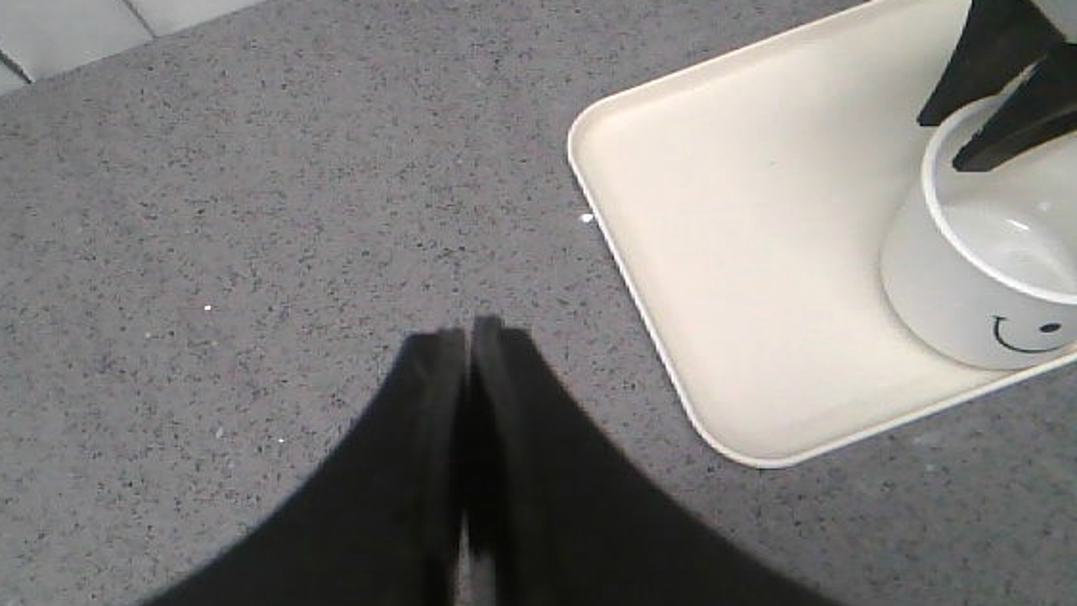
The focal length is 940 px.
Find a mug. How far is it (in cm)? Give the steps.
Location: (1020, 245)
Opposite edges: (978, 102), (978, 366)
Apparent size = 366 - 102 = 264 px
True size ~ 11.4 cm
Distance from the camera = focal length * true size / apparent size = 940 * 11.4 / 264 = 40.6 cm
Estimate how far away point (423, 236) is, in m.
0.518
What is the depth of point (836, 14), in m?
0.533
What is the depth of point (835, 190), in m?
0.483
